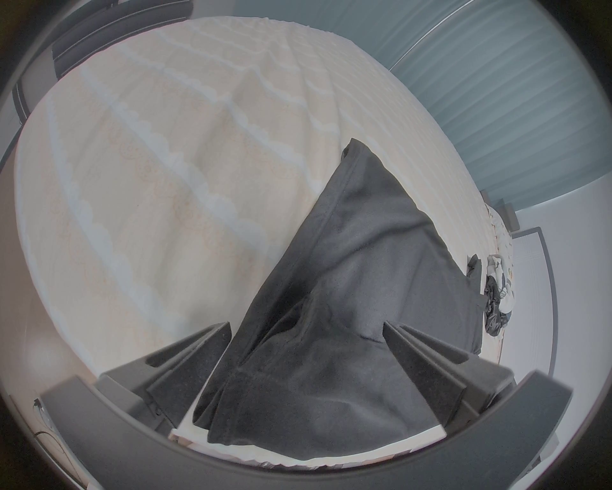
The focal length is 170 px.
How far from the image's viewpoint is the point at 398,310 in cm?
14.8

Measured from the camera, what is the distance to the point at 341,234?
0.437 ft

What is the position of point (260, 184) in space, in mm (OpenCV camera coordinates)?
(-35, -47, 122)

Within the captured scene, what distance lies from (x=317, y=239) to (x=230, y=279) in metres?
0.066

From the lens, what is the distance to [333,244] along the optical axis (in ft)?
0.421

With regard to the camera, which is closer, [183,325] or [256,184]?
[183,325]

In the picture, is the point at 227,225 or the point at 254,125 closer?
the point at 227,225

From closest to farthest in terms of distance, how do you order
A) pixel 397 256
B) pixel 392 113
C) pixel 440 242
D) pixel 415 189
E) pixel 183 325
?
pixel 183 325 < pixel 397 256 < pixel 440 242 < pixel 415 189 < pixel 392 113

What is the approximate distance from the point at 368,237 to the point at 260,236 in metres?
0.095

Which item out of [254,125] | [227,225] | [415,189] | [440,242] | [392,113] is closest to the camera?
[227,225]

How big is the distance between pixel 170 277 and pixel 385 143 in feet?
1.048

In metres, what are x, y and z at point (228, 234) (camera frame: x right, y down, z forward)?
(-0.052, -0.007, 0.104)

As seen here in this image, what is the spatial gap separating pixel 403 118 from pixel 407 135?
0.294 ft

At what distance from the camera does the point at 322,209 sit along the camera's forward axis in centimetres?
13.0

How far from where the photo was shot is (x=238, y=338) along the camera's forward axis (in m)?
0.089

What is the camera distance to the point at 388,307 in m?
0.142

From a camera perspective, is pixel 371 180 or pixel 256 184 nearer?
pixel 256 184

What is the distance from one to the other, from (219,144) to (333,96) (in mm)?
194

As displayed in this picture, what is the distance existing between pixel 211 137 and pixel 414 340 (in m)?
0.190

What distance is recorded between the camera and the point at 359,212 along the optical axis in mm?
149

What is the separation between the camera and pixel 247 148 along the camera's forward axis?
0.123m

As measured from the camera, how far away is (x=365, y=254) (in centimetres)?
14.1

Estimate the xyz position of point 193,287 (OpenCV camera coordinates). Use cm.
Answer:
(-6.8, 2.6, 8.7)
